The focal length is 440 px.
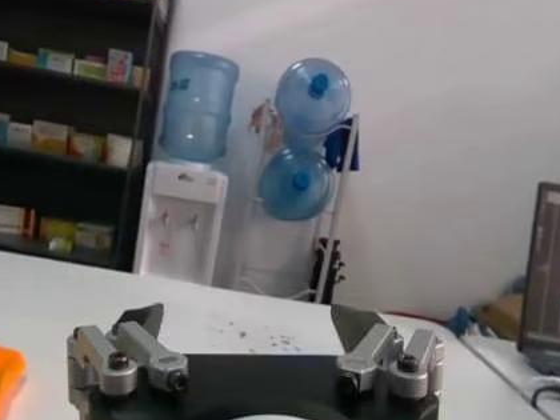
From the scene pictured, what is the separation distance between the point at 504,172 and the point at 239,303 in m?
1.784

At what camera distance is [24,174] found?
1777 millimetres

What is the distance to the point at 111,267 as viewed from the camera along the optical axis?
5.403ft

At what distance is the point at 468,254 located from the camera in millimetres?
2132

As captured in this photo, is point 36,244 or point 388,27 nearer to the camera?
point 36,244

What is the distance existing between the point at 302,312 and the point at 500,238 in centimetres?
174.3

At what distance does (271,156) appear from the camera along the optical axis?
66.12 inches

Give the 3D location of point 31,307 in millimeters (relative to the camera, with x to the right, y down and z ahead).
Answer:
(-302, 118, 501)

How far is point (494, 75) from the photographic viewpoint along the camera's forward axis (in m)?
1.982

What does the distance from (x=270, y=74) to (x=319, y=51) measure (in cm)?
22.3

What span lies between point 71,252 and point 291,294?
986 millimetres

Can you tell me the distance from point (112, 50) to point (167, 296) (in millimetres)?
1341

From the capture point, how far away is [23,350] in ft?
1.365

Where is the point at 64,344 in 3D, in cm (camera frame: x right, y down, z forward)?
(-22.9, 14.3, 44.2)

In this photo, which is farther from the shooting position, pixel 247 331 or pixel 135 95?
pixel 135 95

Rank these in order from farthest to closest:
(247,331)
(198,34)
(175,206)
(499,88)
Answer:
(499,88) > (198,34) > (175,206) > (247,331)

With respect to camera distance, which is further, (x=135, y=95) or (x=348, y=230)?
(x=348, y=230)

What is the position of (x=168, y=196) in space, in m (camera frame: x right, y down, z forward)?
(-0.401, -0.047, 1.543)

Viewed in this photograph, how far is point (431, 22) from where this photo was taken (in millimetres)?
1904

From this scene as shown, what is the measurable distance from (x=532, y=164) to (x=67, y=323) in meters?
2.117

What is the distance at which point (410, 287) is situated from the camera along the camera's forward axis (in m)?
2.132

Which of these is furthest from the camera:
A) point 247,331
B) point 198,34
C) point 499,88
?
point 499,88

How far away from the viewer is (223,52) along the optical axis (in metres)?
1.828
